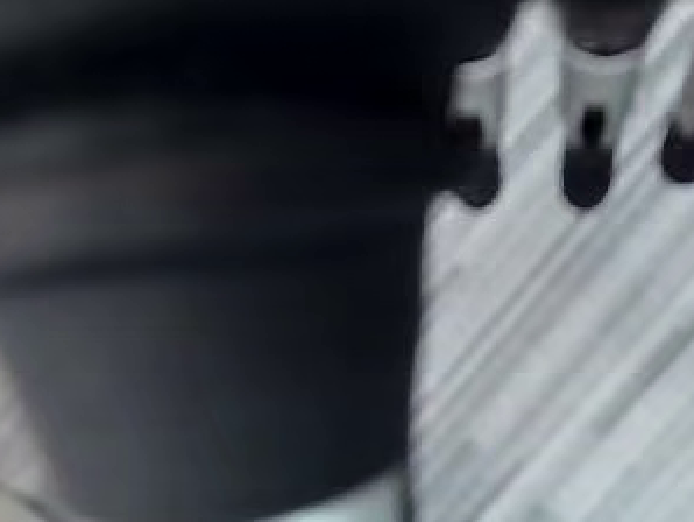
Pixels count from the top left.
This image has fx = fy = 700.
I need to know which of point x=364, y=397 and point x=667, y=427 is farther from the camera.
point x=667, y=427

In this picture, how far from the camera is point x=415, y=360? [cm]
6.1 centimeters

Give the depth of point x=105, y=429 relative to the camera. [cm]
5.0 centimeters

Distance from point x=525, y=453 to point x=415, y=360? [cm]
56.4 centimeters

